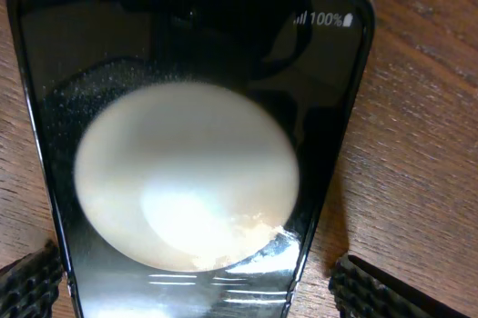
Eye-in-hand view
the black phone seen at [279, 50] horizontal side vs hand: Right
